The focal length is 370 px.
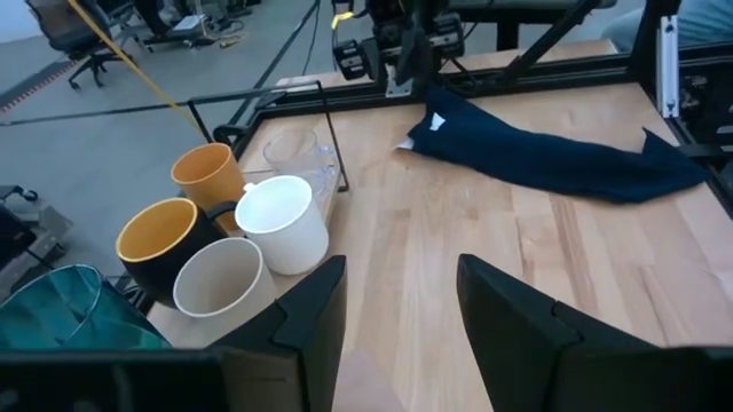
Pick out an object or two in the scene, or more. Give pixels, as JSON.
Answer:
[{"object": "teal glass", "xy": [63, 308]}]

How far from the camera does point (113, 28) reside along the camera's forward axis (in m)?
4.081

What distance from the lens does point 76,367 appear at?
1.38 inches

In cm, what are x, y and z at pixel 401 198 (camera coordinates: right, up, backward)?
(4.9, 1.7, -56.5)

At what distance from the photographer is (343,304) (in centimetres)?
9.5

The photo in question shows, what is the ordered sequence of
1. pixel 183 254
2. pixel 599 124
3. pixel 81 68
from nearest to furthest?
pixel 183 254 → pixel 599 124 → pixel 81 68

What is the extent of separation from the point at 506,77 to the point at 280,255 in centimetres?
54.5

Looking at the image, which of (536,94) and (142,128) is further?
(142,128)

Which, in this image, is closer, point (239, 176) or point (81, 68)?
point (239, 176)

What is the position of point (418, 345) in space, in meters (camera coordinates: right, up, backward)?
(0.054, -0.147, -0.402)

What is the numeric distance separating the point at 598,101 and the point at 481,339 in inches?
27.20

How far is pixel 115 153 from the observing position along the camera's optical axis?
273.3 cm

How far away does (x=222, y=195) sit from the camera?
1.502ft

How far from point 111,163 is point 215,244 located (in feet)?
9.468

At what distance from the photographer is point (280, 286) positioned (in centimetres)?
43.6

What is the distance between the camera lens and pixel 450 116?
0.608 m

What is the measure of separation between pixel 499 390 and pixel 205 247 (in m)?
0.327

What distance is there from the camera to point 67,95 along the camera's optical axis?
3761 mm
